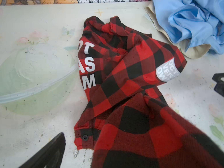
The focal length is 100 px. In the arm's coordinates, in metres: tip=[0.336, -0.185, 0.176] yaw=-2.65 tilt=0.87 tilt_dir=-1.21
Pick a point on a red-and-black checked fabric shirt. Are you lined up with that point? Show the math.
Red-and-black checked fabric shirt: pixel (128, 90)
Where the gripper would land, going straight down: (103, 131)
Error right in the image ≈ 0.049 m
Error up in the image ≈ 0.081 m
Image right, in the arm's axes = (cos(yaw), sin(yaw)) = (cos(-2.65), sin(-2.65)) = (-0.882, -0.472)
Image up, in the arm's axes = (-sin(yaw), cos(yaw)) = (0.472, -0.882)
Move = error right · image right + error up · image up = 0.049 · (-0.882, -0.472) + 0.081 · (0.472, -0.882) = (-0.005, -0.095) m
Goal = tip + move = (0.336, -0.185) + (-0.005, -0.095) = (0.331, -0.280) m
Distance to move = √((-0.005)² + (-0.095)²) = 0.095 m
Lined up (within 0.02 m)? 0.095 ≥ 0.02, so no
